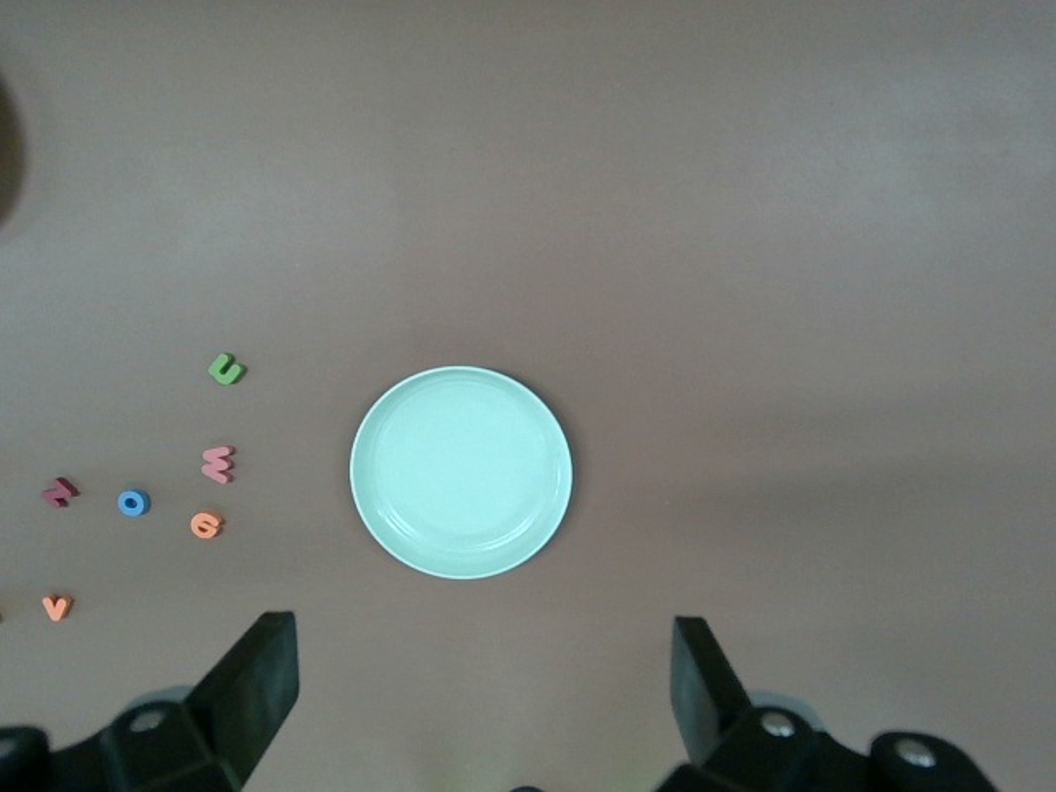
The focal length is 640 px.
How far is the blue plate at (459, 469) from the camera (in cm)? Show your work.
Actual size ≈ 19.9 cm
Edges: (350, 472), (571, 472)
Size in the image = 571 − 350 = 221 px
Distance from the camera = focal length × actual size / size in the image = 640 × 19.9 / 221 = 57.6 cm
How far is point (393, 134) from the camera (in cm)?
54.4
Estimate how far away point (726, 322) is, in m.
0.570
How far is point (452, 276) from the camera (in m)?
0.566
